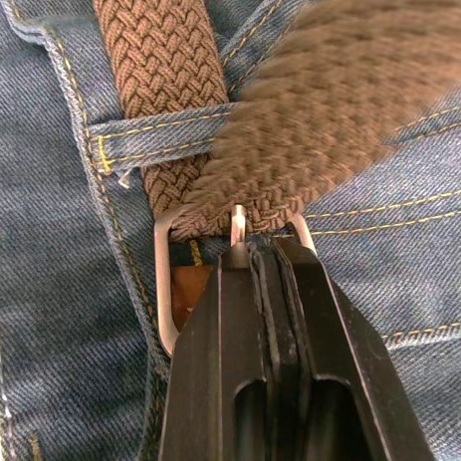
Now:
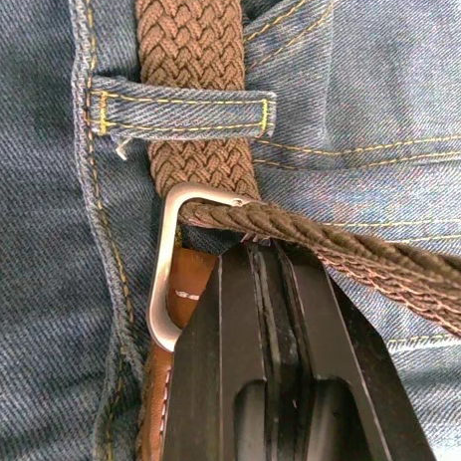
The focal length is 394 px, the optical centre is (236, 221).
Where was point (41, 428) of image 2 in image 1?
[96, 450]
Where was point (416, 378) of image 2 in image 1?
out of view
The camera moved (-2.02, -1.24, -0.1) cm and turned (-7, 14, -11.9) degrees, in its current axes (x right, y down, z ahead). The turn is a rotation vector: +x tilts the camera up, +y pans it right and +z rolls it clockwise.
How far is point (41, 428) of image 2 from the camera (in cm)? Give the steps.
Match in image 1: (96, 450)
Lens distortion: small
Without the rotation = (96, 450) rotated by (7, -14, 11.9) degrees = (-57, 371)
Parallax in x = -57 − 41 = -98 px
Pixels from centre = -57 − 236 = -293 px
Depth = (focal length × move right − pixels from centre × move ahead) ÷ parallax = (394 × (-2.02) − (-293) × (-0.1)) ÷ (-98) = (-795.88 − 29.3) ÷ (-98) = -825.18 ÷ (-98) = 8.4 cm
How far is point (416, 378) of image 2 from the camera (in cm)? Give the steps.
Match in image 1: out of view, so can't triangulate
Depth by eye ≈ 12.0 cm
